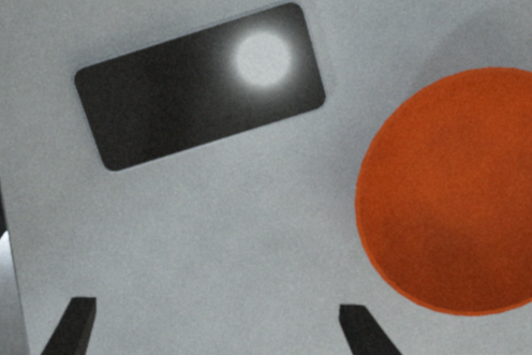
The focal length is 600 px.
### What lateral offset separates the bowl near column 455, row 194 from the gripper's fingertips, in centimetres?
Maybe 16.7 cm right.

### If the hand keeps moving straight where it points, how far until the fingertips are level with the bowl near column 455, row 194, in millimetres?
233 mm.

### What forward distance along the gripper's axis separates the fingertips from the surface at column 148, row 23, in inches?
The surface at column 148, row 23 is 9.2 in ahead.

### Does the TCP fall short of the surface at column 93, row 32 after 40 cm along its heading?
No

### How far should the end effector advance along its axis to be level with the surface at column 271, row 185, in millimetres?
It's 234 mm.

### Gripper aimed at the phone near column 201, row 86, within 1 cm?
No

